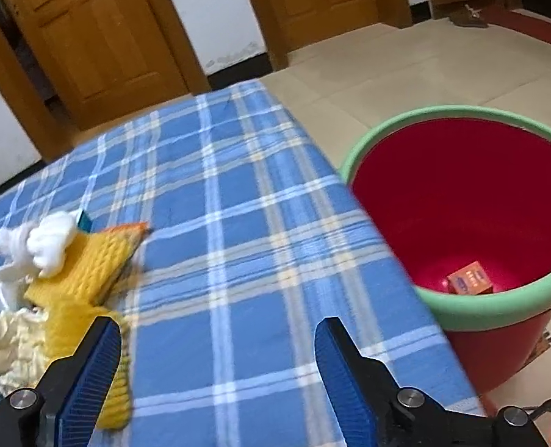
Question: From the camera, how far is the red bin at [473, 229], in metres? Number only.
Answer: 0.432

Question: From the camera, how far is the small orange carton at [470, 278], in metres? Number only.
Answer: 0.435

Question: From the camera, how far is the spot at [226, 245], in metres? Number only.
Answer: 0.277

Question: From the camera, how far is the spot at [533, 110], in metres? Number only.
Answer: 1.157

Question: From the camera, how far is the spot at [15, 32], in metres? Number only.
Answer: 1.709

